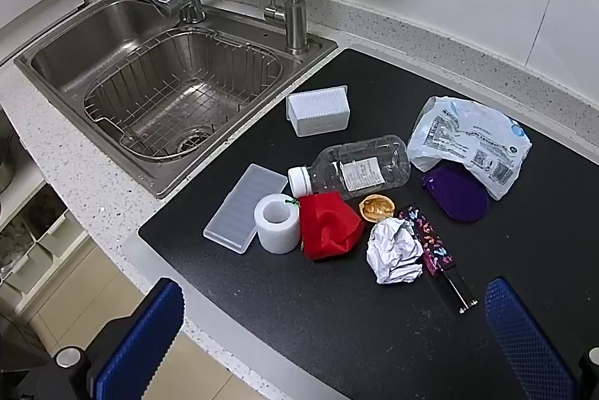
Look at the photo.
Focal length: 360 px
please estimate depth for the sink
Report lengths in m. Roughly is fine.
roughly 0.69 metres
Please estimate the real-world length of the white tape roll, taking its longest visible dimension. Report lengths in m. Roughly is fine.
roughly 0.06 metres
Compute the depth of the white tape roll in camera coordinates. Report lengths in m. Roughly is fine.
roughly 0.35 metres
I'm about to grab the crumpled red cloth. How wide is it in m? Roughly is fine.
roughly 0.06 metres
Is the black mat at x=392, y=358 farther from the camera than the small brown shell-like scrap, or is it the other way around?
the small brown shell-like scrap
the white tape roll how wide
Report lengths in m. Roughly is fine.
roughly 0.04 metres
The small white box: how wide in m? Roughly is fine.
roughly 0.08 metres
